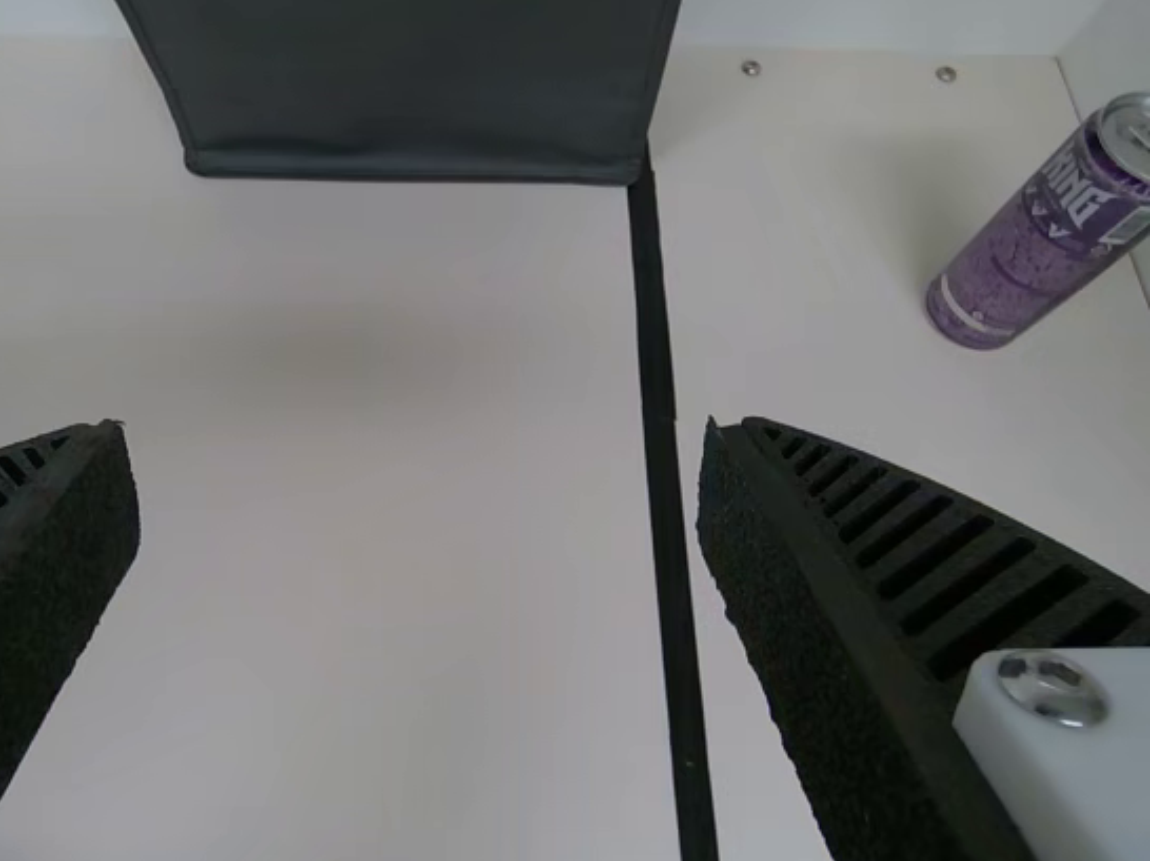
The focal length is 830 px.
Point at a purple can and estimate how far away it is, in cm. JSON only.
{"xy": [1077, 217], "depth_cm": 39.2}
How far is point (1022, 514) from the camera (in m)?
0.456
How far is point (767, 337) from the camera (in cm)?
49.7
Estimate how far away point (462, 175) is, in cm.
53.0
